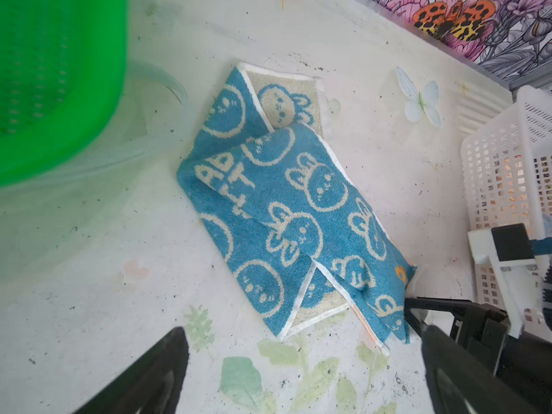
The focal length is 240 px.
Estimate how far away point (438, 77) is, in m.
0.424
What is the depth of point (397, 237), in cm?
32.4
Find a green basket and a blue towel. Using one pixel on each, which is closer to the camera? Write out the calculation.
Green basket: pixel (48, 46), depth ≈ 17.4 cm
Blue towel: pixel (299, 235), depth ≈ 23.2 cm
Comparison: 17.4 < 23.2
Closer: green basket
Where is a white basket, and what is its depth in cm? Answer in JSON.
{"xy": [526, 156], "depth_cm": 30.6}
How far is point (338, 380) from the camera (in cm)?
25.4
